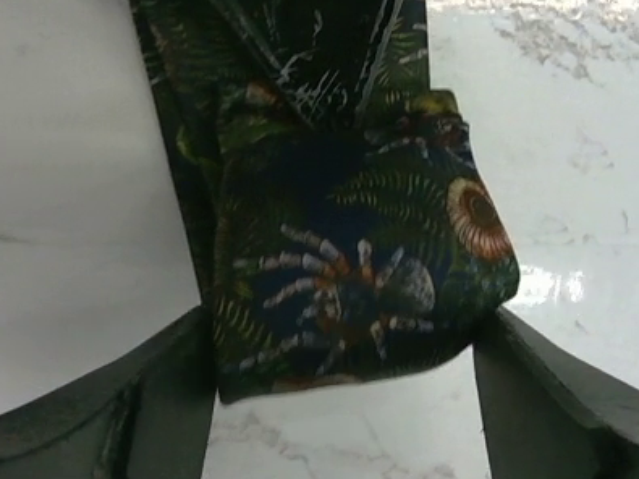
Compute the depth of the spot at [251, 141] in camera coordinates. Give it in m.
0.155 meters
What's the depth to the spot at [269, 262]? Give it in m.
0.131 meters
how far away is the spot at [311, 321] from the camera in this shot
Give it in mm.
127 millimeters
